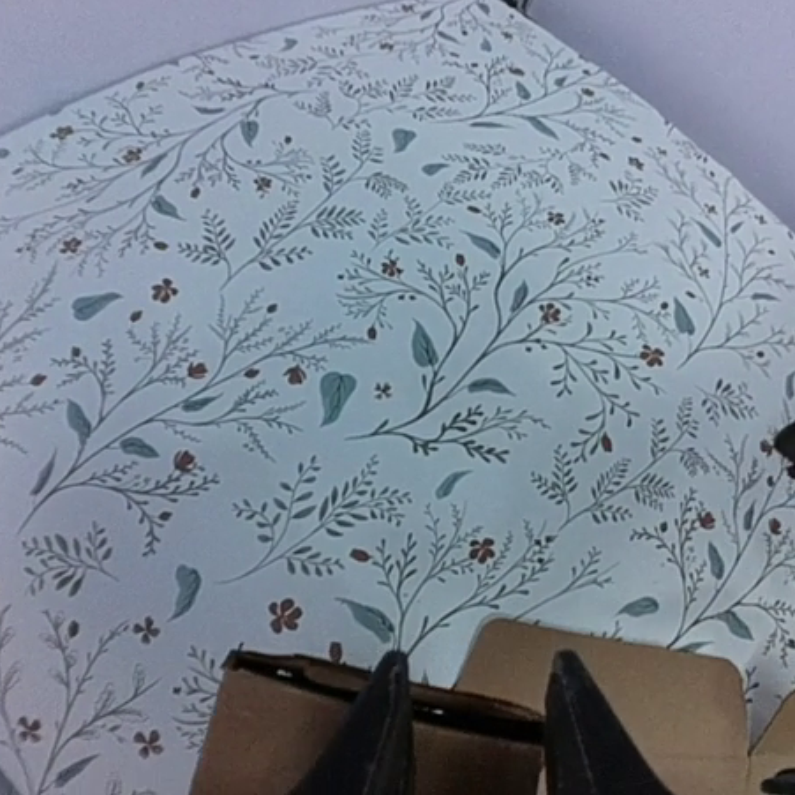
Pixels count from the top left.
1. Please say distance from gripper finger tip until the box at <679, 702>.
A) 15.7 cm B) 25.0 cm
B
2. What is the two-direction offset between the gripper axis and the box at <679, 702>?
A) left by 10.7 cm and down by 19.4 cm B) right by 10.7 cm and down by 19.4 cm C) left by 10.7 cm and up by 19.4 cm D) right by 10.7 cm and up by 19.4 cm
B
